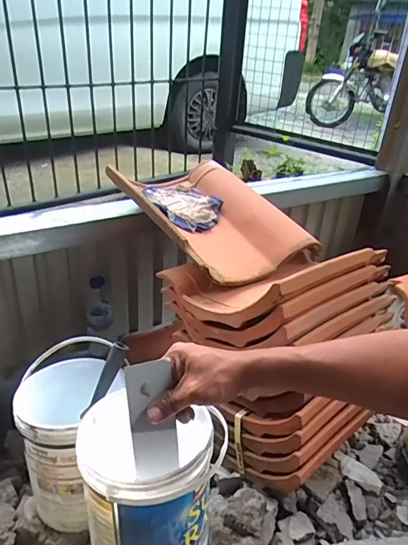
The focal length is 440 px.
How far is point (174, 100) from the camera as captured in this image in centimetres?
254.7

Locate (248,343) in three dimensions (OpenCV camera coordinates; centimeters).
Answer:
(6.3, 10.0, 61.1)

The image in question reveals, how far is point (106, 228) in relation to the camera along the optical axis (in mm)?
882

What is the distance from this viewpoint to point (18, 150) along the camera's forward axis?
2.005m

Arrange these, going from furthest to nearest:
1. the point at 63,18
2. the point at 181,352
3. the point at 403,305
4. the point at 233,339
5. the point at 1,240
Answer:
the point at 63,18 → the point at 403,305 → the point at 1,240 → the point at 233,339 → the point at 181,352

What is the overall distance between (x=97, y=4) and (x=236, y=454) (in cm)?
192.5

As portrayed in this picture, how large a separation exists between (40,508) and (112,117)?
6.459 ft

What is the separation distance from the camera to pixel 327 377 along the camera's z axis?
45.0cm

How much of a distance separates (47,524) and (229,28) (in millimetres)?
2381

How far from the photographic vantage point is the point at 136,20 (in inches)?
80.45

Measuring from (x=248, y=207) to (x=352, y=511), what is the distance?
1.835 ft

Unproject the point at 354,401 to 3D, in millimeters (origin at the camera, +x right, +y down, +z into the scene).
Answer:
(155, 133, 450)

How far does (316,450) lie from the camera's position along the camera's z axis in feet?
1.964

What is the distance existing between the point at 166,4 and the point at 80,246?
172.6 cm

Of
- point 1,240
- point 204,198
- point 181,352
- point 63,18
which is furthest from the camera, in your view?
point 63,18

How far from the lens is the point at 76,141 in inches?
85.90

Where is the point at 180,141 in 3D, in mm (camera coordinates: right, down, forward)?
(-150, -840, 2799)

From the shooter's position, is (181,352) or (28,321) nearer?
(181,352)

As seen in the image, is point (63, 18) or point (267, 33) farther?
point (267, 33)

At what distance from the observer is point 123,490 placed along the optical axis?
479 millimetres

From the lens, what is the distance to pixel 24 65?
180.0cm

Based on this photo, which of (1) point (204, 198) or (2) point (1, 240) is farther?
(1) point (204, 198)

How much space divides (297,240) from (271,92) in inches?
72.53
